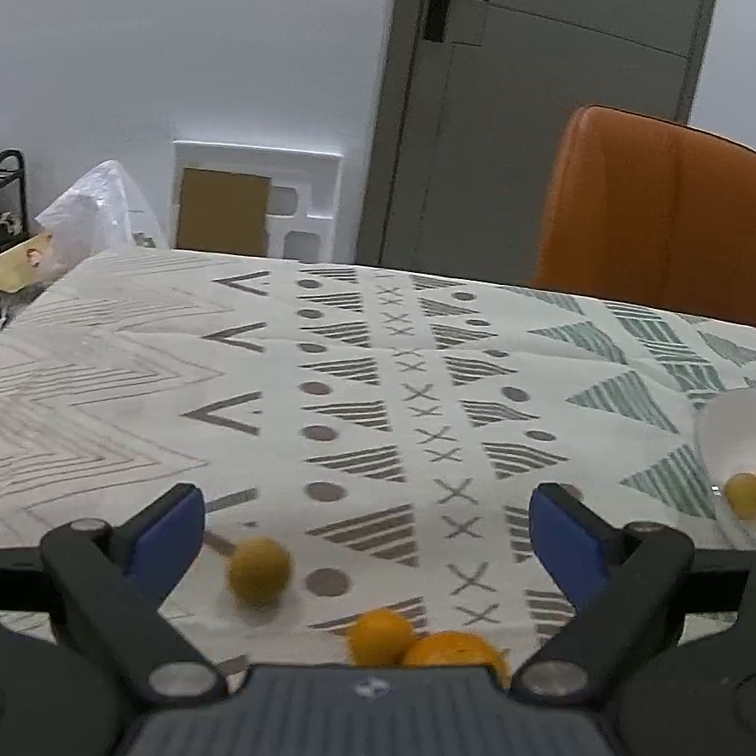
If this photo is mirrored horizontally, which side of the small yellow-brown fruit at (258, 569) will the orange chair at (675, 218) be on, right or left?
left
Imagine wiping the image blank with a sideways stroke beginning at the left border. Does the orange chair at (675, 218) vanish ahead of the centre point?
no
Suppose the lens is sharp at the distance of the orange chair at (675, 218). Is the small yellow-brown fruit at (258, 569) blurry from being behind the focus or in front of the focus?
in front of the focus
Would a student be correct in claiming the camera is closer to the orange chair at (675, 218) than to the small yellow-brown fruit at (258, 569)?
no
